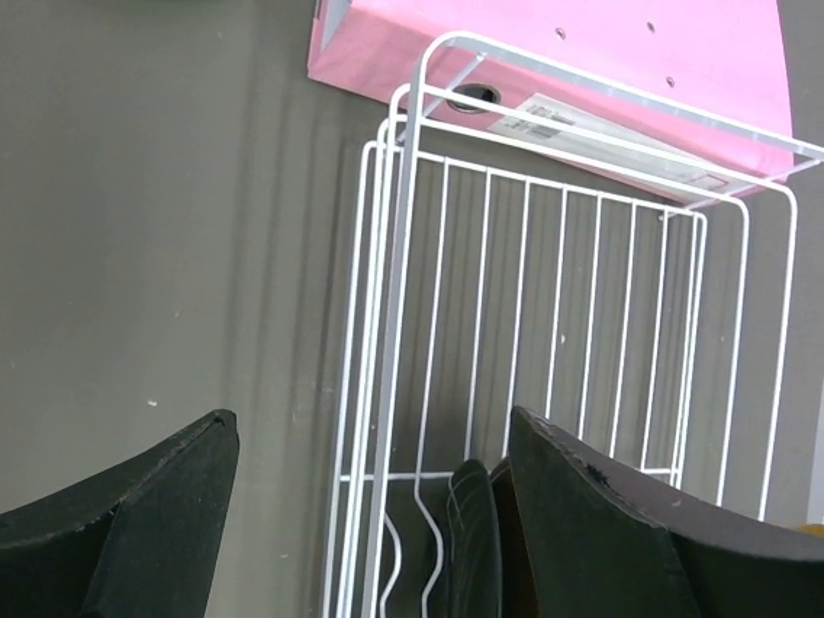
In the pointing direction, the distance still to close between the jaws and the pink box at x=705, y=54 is 288 millimeters.
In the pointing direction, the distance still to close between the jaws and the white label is 227 millimeters.
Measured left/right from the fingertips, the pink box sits 208 millimeters to the right.
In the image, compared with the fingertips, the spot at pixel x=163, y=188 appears higher.
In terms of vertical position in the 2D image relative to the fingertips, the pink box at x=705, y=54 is further up.
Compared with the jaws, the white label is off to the right.
